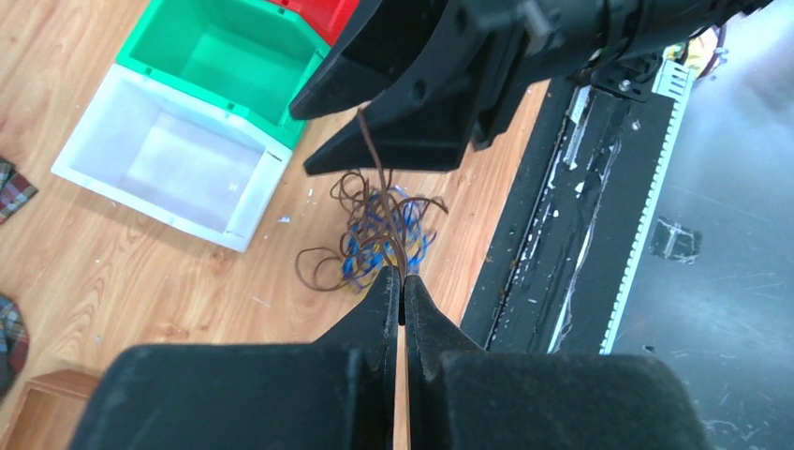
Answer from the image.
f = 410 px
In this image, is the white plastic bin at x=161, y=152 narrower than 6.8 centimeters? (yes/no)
no
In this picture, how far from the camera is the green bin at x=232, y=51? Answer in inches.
18.8 inches
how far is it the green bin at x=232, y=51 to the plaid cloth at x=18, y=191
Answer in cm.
28.1 centimeters
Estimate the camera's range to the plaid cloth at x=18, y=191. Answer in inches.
17.3 inches
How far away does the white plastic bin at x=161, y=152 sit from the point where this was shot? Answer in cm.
45.6 centimeters
